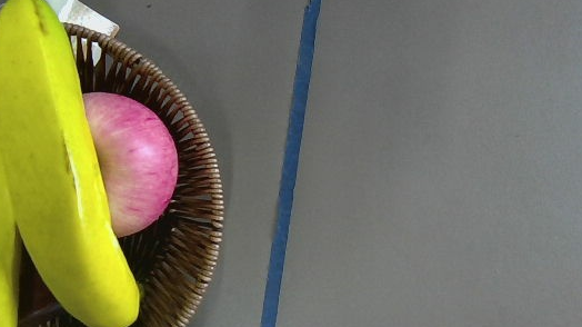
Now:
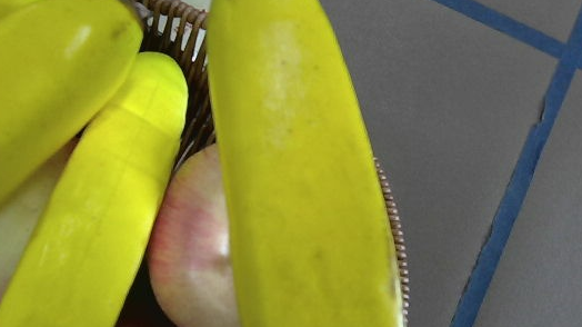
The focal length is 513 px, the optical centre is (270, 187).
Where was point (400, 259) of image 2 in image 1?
[210, 146]
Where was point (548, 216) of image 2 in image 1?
[332, 73]
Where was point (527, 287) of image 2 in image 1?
[328, 130]
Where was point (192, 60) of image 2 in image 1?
hidden
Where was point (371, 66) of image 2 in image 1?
[171, 1]
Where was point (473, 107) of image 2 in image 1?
[256, 7]
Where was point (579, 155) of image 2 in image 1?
[345, 18]
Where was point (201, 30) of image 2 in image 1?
hidden
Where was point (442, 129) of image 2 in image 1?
[238, 33]
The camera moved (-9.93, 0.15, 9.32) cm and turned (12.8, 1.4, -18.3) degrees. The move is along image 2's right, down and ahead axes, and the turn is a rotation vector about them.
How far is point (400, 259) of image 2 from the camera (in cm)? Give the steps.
Same point in image 1: (210, 146)
Lens distortion: small
With the camera's turn undone = (210, 146) rotated by (-12.8, -1.4, 18.3) degrees = (195, 240)
Shift in x = 195 - 400 = -205 px
Pixels from centre = 195 - 270 = -75 px
Depth = (focal length * move right - pixels from centre * move ahead) / shift = (513 * (-9.93) - (-75) * 9.32) / (-205) = (-5094.09 - (-699)) / (-205) = -4395.09 / (-205) = 21.4 cm
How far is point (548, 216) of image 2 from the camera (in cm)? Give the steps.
Same point in image 1: (332, 73)
Lens distortion: small
With the camera's turn undone = (332, 73) rotated by (-12.8, -1.4, 18.3) degrees = (332, 210)
Shift in x = 332 - 548 = -216 px
Pixels from centre = 332 - 270 = 62 px
Depth = (focal length * move right - pixels from centre * move ahead) / shift = (513 * (-9.93) - 62 * 9.32) / (-216) = (-5094.09 - 577.84) / (-216) = -5671.93 / (-216) = 26.3 cm
